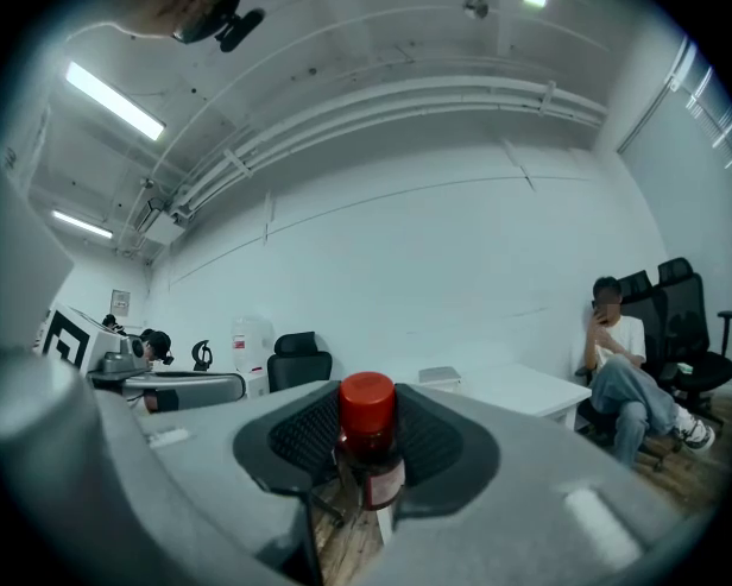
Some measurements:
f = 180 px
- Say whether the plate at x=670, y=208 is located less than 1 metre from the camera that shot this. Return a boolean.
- No plate in view, so I can't say.
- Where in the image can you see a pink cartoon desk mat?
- I don't see a pink cartoon desk mat.
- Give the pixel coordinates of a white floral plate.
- I can't find the white floral plate in this picture.
- Which has the lower depth value, the spot at pixel x=313, y=220 or the box at x=441, y=376?
- Between the spot at pixel x=313, y=220 and the box at x=441, y=376, the one that comes first in depth is the box at x=441, y=376.
